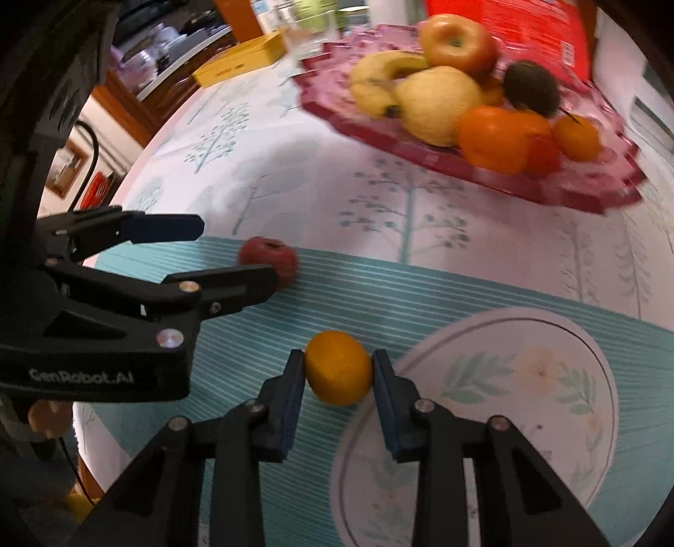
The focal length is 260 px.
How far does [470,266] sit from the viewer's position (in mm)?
139

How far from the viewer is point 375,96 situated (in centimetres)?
12.8

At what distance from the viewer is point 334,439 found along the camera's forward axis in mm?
126

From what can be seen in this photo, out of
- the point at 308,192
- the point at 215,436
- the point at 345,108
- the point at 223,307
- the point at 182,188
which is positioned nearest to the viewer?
the point at 215,436

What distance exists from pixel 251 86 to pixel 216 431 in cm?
42.9

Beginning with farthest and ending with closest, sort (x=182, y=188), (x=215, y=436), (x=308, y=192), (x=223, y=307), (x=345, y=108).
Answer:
1. (x=182, y=188)
2. (x=308, y=192)
3. (x=345, y=108)
4. (x=223, y=307)
5. (x=215, y=436)

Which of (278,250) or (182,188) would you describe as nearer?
(278,250)

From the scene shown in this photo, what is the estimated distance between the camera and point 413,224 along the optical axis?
15.5 cm

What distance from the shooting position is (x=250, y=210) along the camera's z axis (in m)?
0.190

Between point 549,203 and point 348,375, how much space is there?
10.9 cm

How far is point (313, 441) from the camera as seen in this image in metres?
0.128

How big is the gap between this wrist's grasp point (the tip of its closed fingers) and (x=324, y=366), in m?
0.025

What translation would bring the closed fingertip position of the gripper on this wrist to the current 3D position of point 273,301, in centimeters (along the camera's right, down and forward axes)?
(-4.2, -2.9, 3.1)

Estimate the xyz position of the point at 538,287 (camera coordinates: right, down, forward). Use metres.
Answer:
(0.124, -0.001, 0.124)

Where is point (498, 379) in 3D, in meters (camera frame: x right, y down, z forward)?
(0.088, 0.050, 0.116)

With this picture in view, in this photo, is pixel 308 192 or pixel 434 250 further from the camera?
pixel 308 192

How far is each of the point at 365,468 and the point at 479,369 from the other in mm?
83

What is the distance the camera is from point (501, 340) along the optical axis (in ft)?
0.400

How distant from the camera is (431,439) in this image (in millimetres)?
61

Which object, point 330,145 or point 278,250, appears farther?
point 330,145

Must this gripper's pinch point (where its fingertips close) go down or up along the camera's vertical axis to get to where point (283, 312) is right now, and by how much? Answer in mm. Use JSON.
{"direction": "up", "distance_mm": 23}

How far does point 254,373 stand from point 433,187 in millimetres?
172

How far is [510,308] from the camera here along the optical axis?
125 millimetres

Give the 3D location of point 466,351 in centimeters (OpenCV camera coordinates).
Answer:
(7.0, 3.4, 12.5)

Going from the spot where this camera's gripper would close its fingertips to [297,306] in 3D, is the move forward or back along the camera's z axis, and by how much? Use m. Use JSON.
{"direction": "forward", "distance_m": 0.026}

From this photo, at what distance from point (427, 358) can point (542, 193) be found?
0.100 meters

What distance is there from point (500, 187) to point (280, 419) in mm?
114
